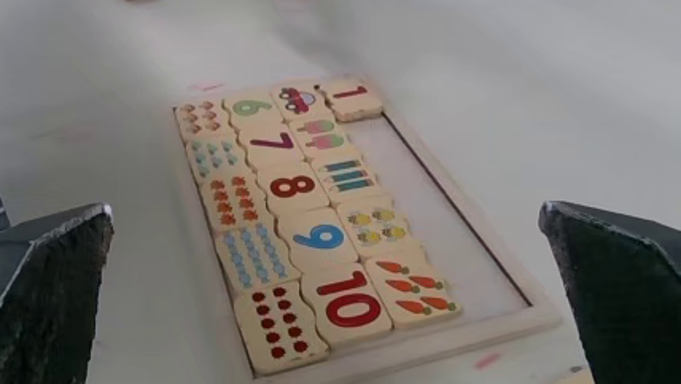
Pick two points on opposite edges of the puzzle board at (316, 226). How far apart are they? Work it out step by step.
True size: about 13.0 cm
Edges: (191, 261), (457, 189)
Size in the image = sqrt((457 - 191)^2 + (261 - 189)^2) = 276 px
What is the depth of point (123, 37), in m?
0.433
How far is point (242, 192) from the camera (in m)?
0.297
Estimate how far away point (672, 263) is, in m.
0.071
